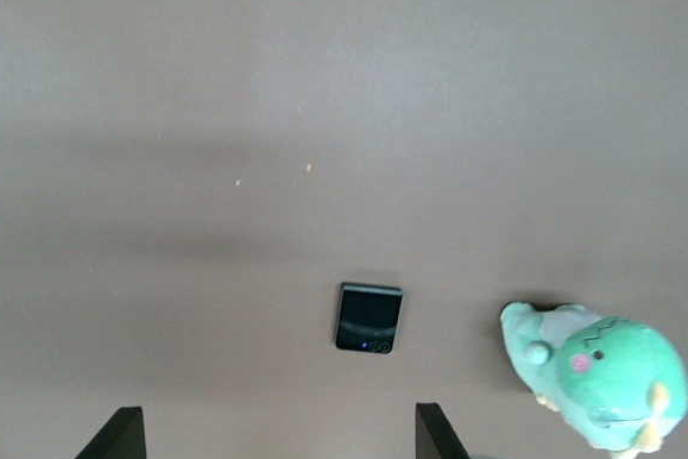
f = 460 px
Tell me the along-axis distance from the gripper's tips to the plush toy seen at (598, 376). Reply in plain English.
The fingertips would draw even with the plush toy seen at (598, 376) after a forward move of 23.2 cm.
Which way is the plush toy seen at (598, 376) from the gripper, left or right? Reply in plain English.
To grasp the plush toy seen at (598, 376), the jaws have to slide right.
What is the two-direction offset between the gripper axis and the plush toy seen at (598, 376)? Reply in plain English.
To line the gripper up with the plush toy seen at (598, 376) in its own frame, it should move 27.0 cm to the right and 8.5 cm down.
